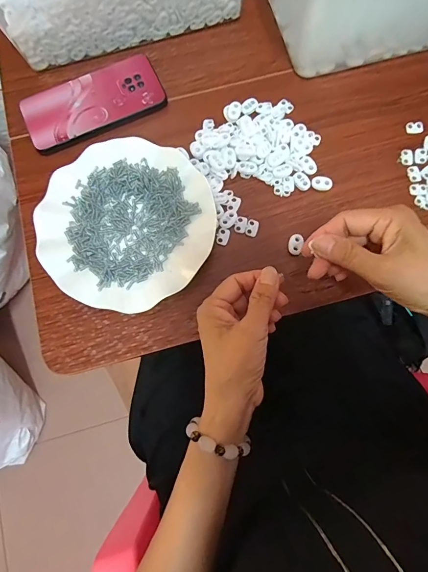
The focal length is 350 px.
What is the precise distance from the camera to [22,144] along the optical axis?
0.42 meters

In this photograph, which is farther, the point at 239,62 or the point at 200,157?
the point at 239,62

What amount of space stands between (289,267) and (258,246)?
4.1 centimetres

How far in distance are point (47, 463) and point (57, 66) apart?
3.434 feet

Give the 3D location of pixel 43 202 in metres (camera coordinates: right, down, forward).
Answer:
(-0.184, -0.089, 0.381)

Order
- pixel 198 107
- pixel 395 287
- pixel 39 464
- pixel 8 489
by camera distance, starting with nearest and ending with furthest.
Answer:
pixel 395 287, pixel 198 107, pixel 8 489, pixel 39 464

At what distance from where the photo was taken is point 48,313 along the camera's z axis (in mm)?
377

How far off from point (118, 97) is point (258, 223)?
8.84 inches

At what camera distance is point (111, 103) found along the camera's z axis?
41.7 cm

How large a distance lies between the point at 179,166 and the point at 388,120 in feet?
0.82

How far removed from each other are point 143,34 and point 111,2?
0.181 feet

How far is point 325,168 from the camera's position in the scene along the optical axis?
0.41m

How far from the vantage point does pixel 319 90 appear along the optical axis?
1.399 ft

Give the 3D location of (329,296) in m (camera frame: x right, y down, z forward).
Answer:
(0.121, 0.011, 0.371)

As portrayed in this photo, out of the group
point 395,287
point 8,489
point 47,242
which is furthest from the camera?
point 8,489

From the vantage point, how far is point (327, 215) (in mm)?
390

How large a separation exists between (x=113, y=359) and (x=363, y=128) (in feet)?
1.26

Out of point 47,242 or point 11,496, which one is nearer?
point 47,242

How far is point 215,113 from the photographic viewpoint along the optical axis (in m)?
0.42

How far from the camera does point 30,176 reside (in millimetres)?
407

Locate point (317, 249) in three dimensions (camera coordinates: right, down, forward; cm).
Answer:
(8.8, -3.1, 30.3)

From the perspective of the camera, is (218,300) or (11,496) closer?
(218,300)

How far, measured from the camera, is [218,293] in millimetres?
311
